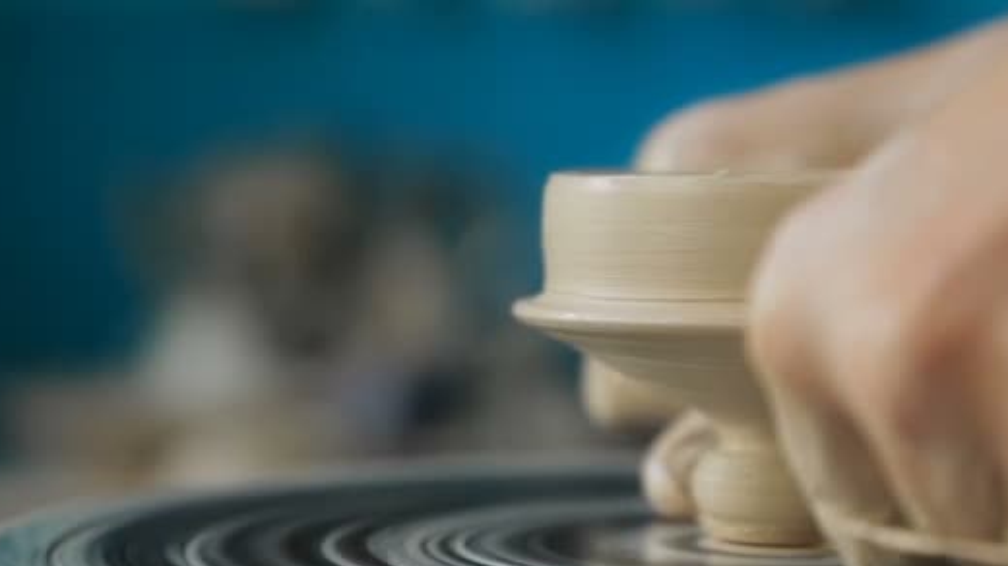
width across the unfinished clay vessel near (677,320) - 10 cm
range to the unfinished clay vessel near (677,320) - 81 cm
